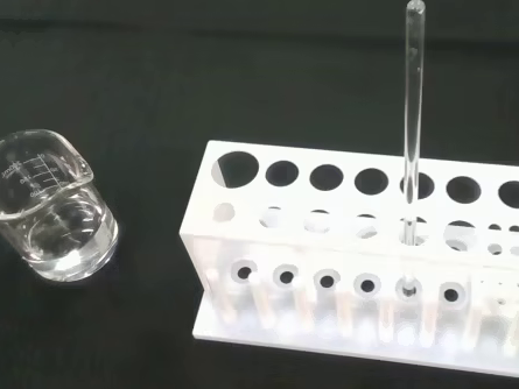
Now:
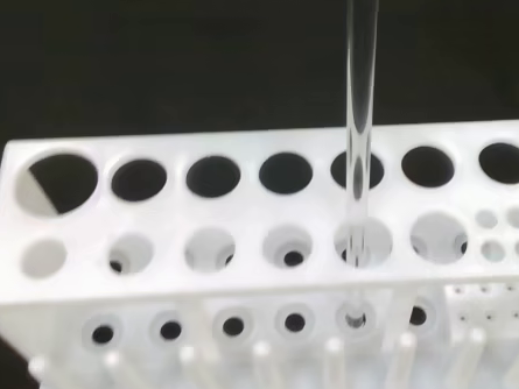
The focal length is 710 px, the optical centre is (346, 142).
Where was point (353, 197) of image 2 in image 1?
[407, 201]
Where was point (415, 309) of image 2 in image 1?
[451, 290]
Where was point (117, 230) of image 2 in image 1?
[265, 201]
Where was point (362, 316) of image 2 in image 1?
[413, 288]
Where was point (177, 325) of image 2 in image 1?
[291, 274]
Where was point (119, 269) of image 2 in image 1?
[264, 225]
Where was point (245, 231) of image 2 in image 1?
[341, 213]
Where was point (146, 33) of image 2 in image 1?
[296, 76]
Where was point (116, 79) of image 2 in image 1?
[272, 107]
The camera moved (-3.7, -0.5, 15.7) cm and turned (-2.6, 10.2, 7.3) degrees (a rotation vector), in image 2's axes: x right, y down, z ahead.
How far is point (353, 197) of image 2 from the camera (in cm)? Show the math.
Match in image 1: (407, 201)
Lens distortion: small
Without the rotation = (407, 201) rotated by (2.6, -10.2, -7.3) degrees = (286, 169)
Shift in x = 286 - 353 = -67 px
Pixels from centre = 286 - 346 = -60 px
Depth = (focal length · move right - pixels from centre · move ahead) / shift = (710 · (-3.7) - (-60) · 15.7) / (-67) = (-2627 - (-942)) / (-67) = -1685 / (-67) = 25.1 cm
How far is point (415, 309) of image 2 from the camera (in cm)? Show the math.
Match in image 1: (451, 290)
Lens distortion: small
Without the rotation = (451, 290) rotated by (2.6, -10.2, -7.3) degrees = (339, 249)
Shift in x = 339 - 415 = -76 px
Pixels from centre = 339 - 346 = -7 px
Depth = (focal length · move right - pixels from centre · move ahead) / shift = (710 · (-3.7) - (-7) · 15.7) / (-76) = (-2627 - (-109.9)) / (-76) = -2517.1 / (-76) = 33.1 cm
